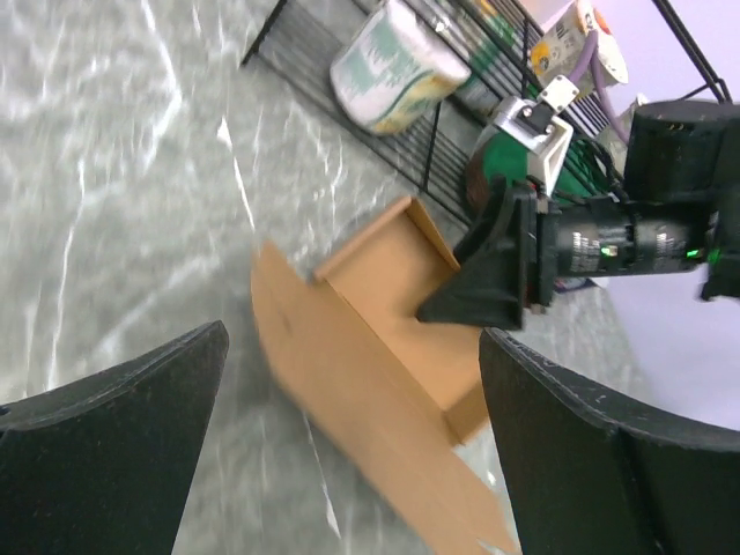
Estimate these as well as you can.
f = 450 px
The plain brown cardboard box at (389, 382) lies to the gripper's right.
Looking down the gripper's axis, the fingertips are behind the plain brown cardboard box by 7.2 centimetres.
